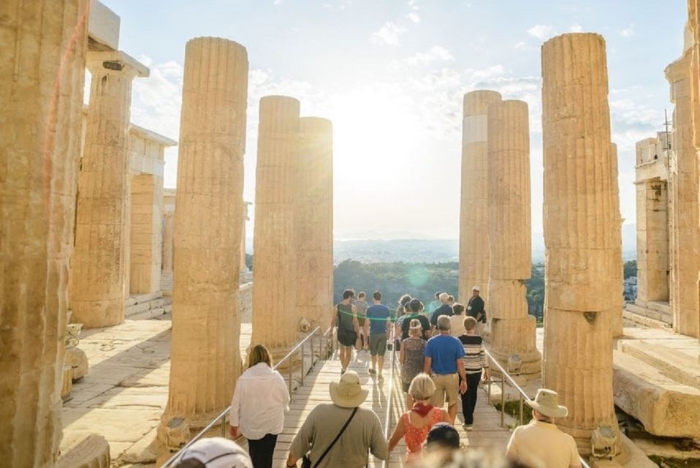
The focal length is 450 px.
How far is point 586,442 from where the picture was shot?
6.73 m

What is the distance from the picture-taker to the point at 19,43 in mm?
3076

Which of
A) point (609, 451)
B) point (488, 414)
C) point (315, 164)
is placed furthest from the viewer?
point (315, 164)

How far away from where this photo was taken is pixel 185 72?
286 inches

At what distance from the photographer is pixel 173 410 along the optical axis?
682cm

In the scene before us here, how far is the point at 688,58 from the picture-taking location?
1455 cm

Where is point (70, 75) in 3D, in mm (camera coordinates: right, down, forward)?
(-2114, -1197, 3389)

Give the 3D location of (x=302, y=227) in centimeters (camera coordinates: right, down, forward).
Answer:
(-156, -23, 1480)

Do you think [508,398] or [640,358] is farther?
[640,358]

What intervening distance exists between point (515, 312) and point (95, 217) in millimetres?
13781

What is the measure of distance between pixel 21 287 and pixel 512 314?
10.8m

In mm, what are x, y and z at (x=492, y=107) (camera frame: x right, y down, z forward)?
(3996, -3526, 12531)

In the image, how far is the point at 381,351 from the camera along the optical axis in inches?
382

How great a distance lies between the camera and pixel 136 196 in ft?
68.0

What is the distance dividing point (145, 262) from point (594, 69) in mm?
18836

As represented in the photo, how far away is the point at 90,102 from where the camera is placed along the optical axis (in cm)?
1561

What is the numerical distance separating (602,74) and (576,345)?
436cm

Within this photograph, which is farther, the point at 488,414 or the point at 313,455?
the point at 488,414

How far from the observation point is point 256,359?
4.84 m

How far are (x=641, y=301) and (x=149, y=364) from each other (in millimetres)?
21849

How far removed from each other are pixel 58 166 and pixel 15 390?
1.59 m

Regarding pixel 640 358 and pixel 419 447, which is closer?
pixel 419 447

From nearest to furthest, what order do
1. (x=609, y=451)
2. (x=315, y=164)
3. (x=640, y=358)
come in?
(x=609, y=451) → (x=640, y=358) → (x=315, y=164)
